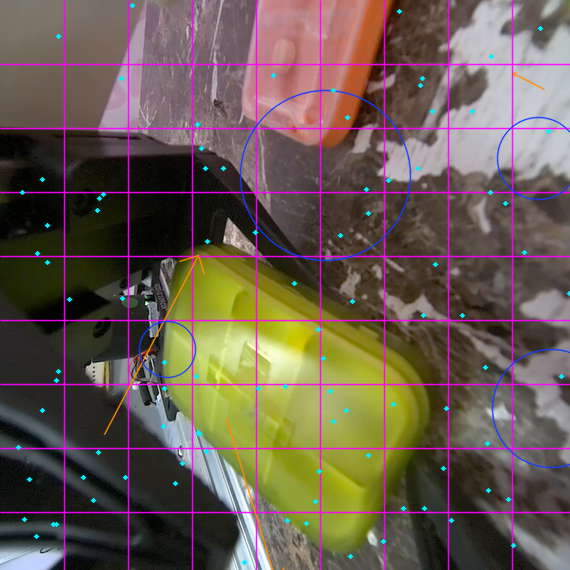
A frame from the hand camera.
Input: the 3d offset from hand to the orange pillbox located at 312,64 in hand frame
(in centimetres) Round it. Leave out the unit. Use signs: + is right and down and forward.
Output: +1, -10, +7
